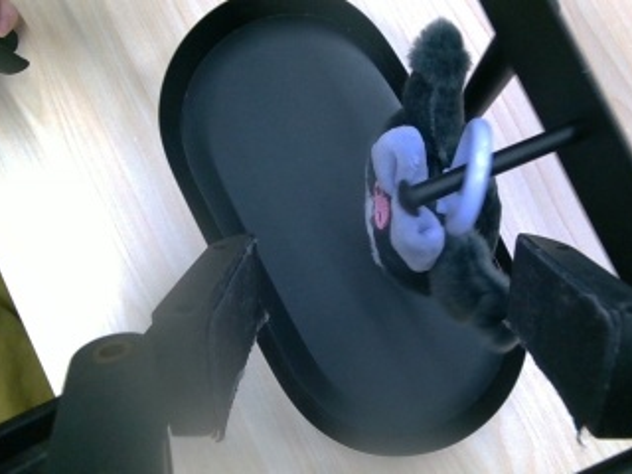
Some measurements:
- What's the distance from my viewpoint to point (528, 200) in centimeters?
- 26.7 cm
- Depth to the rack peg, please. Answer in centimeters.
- 10.0 cm
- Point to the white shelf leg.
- I don't see the white shelf leg anywhere in the frame.
